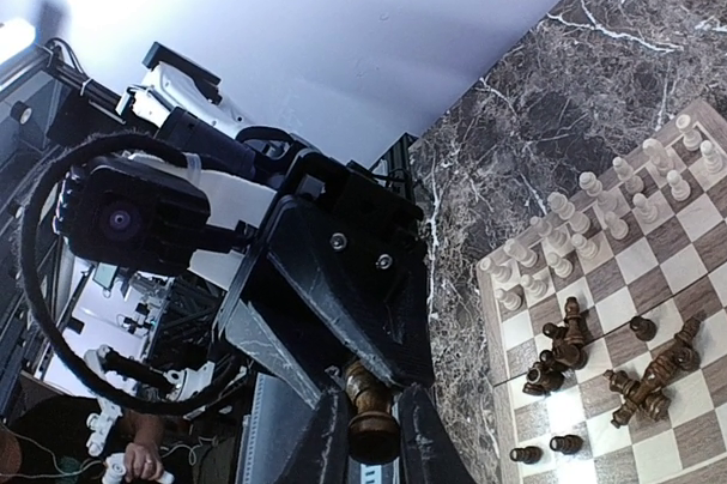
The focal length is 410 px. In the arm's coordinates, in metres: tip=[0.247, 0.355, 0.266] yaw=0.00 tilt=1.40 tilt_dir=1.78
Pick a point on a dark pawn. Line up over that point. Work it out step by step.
Dark pawn: at (531, 454)
Going straight down, the gripper lands at: (649, 450)
Offset right in the image ≈ -0.086 m
Offset up in the image ≈ 0.028 m
Image right, in the arm's axes = (cos(yaw), sin(yaw)) = (cos(0.00), sin(0.00)) = (1.000, 0.000)
Image up, in the arm's axes = (-sin(yaw), cos(yaw)) = (0.000, 1.000)
Move = offset right · image right + offset up · image up = -0.086 · (1.000, 0.000) + 0.028 · (0.000, 1.000) = (-0.086, 0.028) m
Target = tip + move = (0.247, 0.355) + (-0.086, 0.028) = (0.161, 0.383) m
Distance to move = √((-0.086)² + 0.028²) = 0.090 m
Already lined up (within 0.02 m)? 0.090 ≥ 0.02, so no
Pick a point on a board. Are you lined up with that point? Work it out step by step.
Board: at (692, 262)
Going straight down, the gripper lands at: (649, 450)
Offset right in the image ≈ 0.079 m
Offset up in the image ≈ 0.108 m
Image right, in the arm's axes = (cos(yaw), sin(yaw)) = (cos(0.00), sin(0.00)) = (1.000, 0.000)
Image up, in the arm's axes = (-sin(yaw), cos(yaw)) = (0.000, 1.000)
Move = offset right · image right + offset up · image up = 0.079 · (1.000, 0.000) + 0.108 · (0.000, 1.000) = (0.079, 0.108) m
Target = tip + move = (0.247, 0.355) + (0.079, 0.108) = (0.326, 0.463) m
Distance to move = √(0.079² + 0.108²) = 0.134 m
Lined up (within 0.02 m)? 0.134 ≥ 0.02, so no
